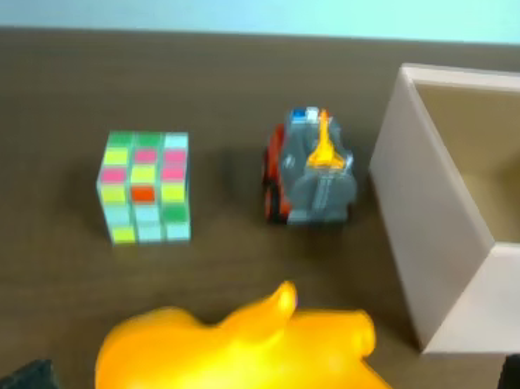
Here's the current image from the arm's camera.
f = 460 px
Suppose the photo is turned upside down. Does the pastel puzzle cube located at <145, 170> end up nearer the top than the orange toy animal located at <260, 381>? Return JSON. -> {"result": "no"}
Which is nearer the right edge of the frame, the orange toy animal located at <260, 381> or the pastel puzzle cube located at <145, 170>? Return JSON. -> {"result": "the orange toy animal"}
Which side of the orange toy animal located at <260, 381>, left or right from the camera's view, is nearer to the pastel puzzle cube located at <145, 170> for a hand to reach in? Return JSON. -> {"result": "left"}
